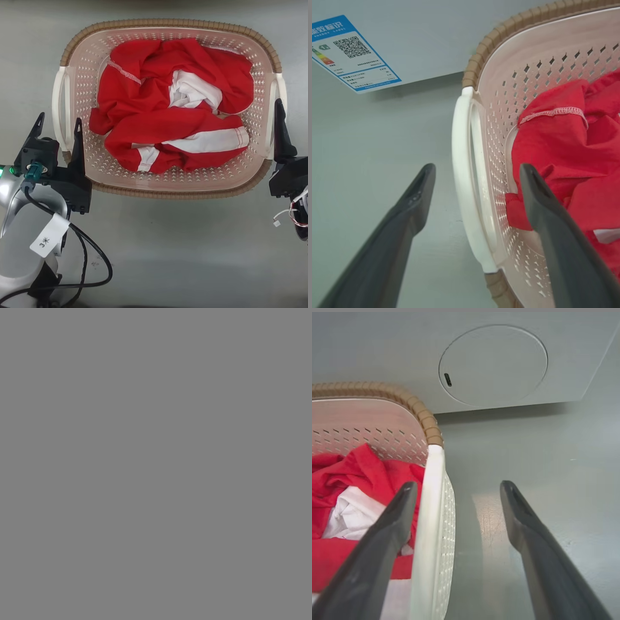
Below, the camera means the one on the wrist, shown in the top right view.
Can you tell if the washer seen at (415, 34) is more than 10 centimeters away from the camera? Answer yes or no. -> yes
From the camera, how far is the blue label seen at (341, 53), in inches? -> 9.0
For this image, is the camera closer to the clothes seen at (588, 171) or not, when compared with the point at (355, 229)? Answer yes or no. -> yes
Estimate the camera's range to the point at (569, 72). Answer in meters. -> 0.203
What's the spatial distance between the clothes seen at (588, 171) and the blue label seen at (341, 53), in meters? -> 0.272
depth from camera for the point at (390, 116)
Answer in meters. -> 0.331
